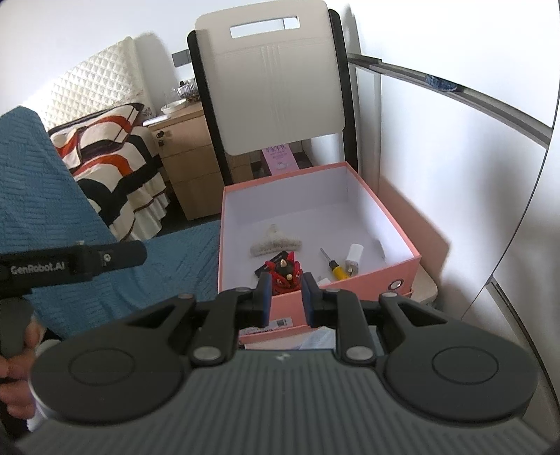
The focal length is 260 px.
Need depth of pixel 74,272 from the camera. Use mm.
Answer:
108 millimeters.
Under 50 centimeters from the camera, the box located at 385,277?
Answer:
Yes.
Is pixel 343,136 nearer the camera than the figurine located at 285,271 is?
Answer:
No.
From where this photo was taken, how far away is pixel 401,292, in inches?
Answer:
15.1 inches.
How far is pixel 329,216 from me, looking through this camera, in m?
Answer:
0.635 meters.
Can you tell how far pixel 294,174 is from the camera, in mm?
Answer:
609 millimeters.
